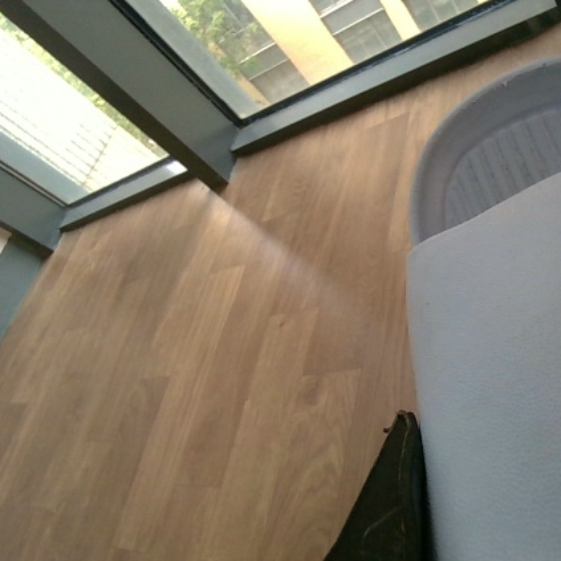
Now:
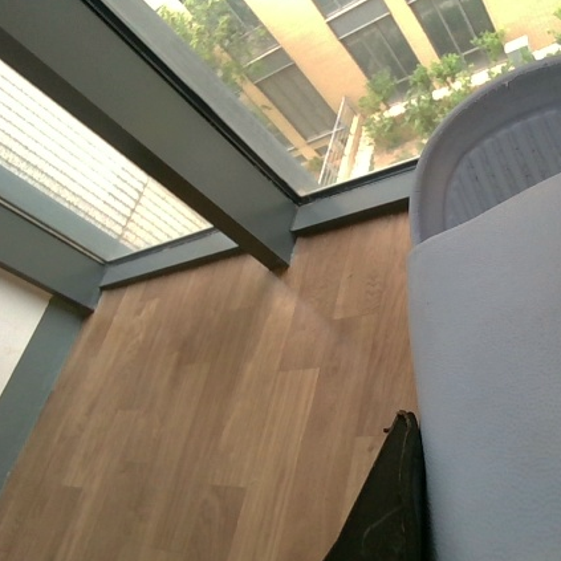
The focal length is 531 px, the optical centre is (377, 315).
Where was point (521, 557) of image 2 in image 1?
on the gripper
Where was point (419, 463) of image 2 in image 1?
on the gripper
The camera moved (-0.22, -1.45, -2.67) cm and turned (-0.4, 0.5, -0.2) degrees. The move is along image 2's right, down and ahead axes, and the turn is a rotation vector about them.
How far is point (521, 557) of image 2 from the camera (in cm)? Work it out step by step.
In image 1: it moves with the camera, so can't triangulate
Depth ≈ 6.1 cm
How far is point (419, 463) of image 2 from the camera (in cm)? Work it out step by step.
In image 1: it moves with the camera, so can't triangulate
Depth ≈ 7.6 cm
